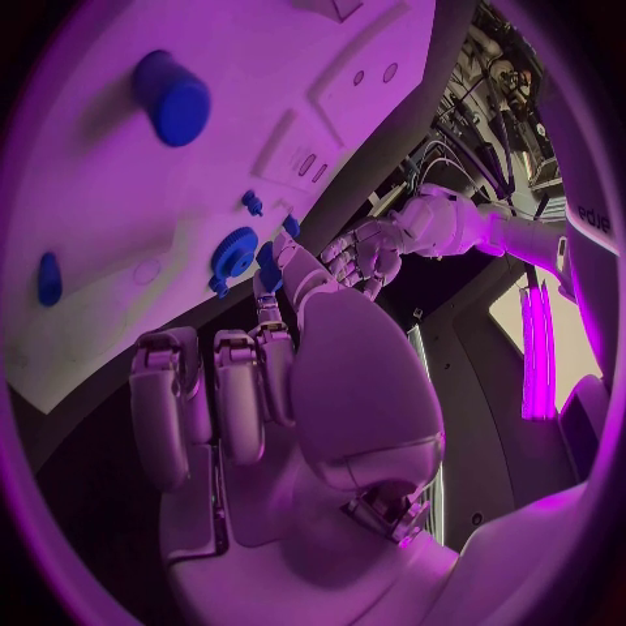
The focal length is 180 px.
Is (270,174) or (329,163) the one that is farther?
(329,163)

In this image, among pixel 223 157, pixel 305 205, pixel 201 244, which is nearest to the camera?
pixel 223 157

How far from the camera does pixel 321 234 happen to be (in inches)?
19.58

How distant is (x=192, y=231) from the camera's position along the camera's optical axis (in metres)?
0.12

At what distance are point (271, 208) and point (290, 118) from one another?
96 millimetres

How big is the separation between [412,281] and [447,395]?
5.567 feet

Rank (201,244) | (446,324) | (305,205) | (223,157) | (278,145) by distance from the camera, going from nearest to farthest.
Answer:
1. (223,157)
2. (278,145)
3. (201,244)
4. (305,205)
5. (446,324)

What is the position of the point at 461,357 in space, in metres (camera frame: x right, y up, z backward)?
(1.790, -0.425, -1.564)

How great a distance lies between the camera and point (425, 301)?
2.65 m

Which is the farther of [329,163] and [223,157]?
[329,163]

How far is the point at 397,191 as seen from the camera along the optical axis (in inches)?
49.14

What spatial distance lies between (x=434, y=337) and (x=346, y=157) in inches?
107.77

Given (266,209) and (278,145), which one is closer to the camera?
(278,145)

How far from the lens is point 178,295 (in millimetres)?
158

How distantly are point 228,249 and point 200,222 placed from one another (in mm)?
47

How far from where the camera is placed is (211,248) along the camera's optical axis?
15.5cm

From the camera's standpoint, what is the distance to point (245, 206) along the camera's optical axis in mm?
151

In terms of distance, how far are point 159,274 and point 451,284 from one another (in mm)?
3520

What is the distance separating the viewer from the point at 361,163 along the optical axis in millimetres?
275

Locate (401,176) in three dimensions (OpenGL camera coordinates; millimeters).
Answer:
(823, 970, -1249)

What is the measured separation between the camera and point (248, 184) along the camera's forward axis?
5.10 inches

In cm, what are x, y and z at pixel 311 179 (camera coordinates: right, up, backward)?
(0.3, 12.6, -18.4)
